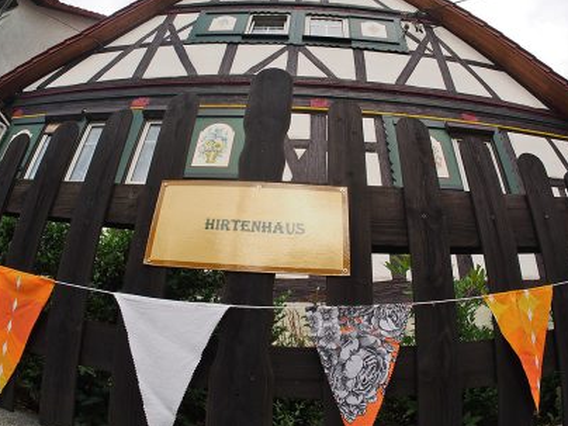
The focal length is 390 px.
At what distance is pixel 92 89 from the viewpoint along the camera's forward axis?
26.0 feet

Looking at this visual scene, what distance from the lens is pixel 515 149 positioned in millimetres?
7104

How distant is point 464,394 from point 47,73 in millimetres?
10063

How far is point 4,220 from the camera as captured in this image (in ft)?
9.90

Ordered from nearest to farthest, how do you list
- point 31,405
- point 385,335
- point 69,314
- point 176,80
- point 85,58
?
1. point 385,335
2. point 69,314
3. point 31,405
4. point 176,80
5. point 85,58

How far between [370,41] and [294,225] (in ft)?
24.0

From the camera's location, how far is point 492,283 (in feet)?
5.57

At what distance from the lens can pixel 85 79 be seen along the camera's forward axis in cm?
831

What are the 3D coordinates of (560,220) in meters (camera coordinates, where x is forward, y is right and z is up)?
(1.93, 1.42, -0.04)

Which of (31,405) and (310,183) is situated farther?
(31,405)

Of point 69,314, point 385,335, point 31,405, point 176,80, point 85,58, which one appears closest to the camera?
point 385,335

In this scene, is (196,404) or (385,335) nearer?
(385,335)

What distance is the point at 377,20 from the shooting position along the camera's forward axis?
8.23 m

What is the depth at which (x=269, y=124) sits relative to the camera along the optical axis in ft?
5.73

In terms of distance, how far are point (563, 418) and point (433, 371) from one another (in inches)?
29.4

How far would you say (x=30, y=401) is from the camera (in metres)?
2.24

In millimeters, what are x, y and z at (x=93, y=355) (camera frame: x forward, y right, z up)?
(1764, -801, -599)

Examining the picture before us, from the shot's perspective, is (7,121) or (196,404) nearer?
(196,404)

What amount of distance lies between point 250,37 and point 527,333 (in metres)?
7.68

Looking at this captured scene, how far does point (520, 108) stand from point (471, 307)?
21.1ft

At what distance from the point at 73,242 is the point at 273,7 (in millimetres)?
8094

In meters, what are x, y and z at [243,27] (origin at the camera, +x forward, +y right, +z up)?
(8.04, -0.81, 3.83)

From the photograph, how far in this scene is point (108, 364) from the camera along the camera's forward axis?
172 centimetres
